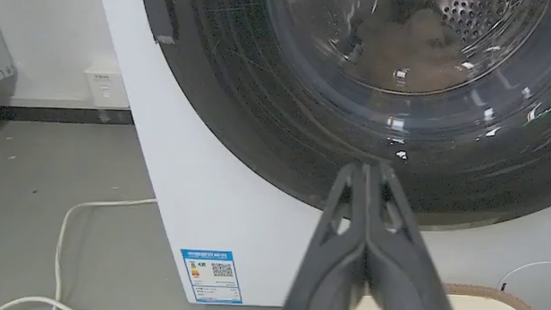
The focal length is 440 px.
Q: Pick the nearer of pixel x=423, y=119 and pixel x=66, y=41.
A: pixel x=423, y=119
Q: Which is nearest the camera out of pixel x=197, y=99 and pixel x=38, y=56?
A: pixel x=197, y=99
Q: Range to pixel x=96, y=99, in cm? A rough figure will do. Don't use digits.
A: one hundred nineteen centimetres
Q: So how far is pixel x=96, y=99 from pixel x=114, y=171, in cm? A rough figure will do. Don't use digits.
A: twenty-four centimetres
